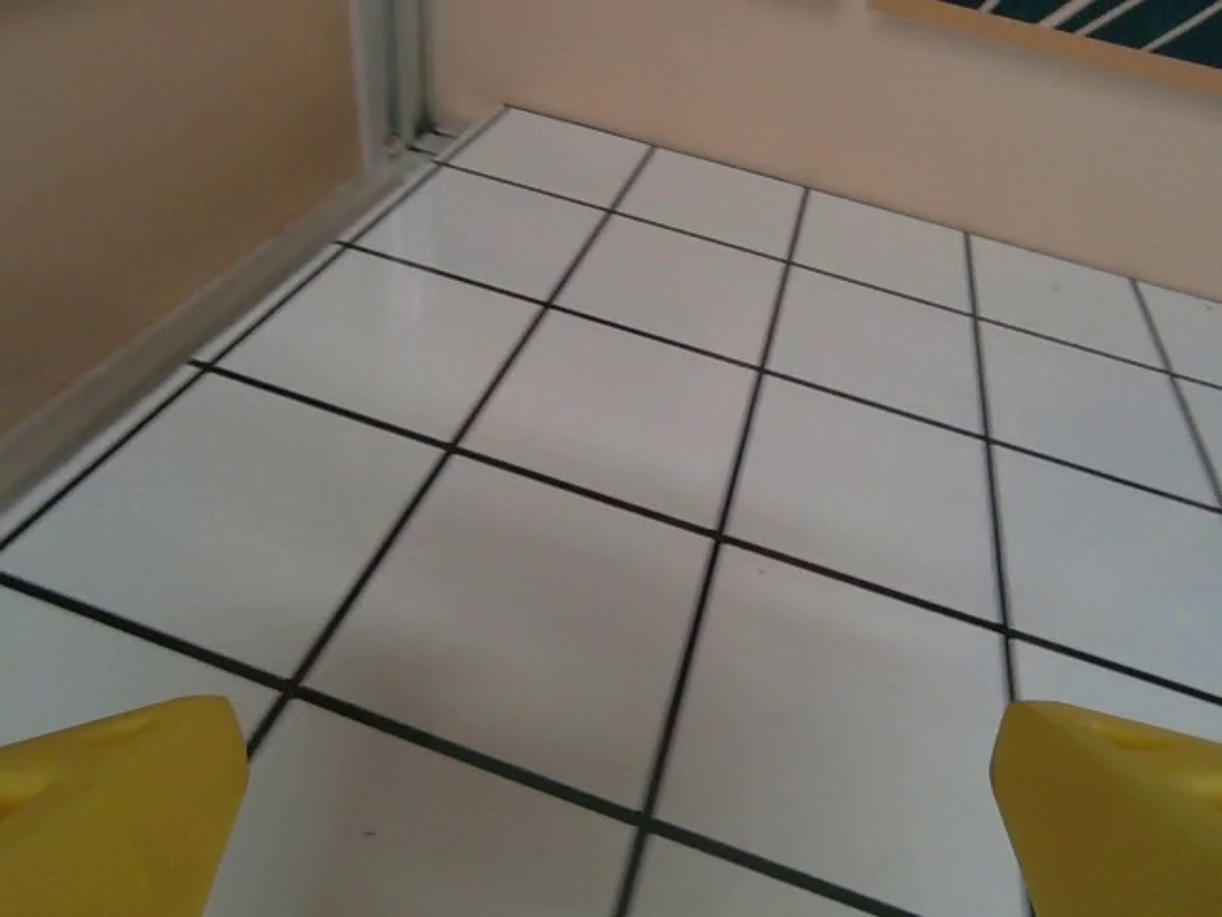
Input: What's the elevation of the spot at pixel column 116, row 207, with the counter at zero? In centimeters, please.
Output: It's 1.8 centimetres up.
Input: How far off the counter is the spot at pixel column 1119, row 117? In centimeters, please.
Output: It's 8.0 centimetres up.
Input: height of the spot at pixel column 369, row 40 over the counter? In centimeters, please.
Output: It's 3.3 centimetres up.
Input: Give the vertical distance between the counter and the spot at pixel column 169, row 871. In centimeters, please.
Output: It's 10.5 centimetres up.
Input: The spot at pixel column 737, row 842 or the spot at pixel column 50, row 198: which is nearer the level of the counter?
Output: The spot at pixel column 737, row 842 is lower.
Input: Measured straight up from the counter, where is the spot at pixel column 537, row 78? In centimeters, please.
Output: Its height is 2.1 centimetres.
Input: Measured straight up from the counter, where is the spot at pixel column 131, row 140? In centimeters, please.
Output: Its height is 3.9 centimetres.
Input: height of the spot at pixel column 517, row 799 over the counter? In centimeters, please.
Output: Its height is 0.0 centimetres.
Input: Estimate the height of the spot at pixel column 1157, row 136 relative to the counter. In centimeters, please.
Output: It's 7.6 centimetres up.
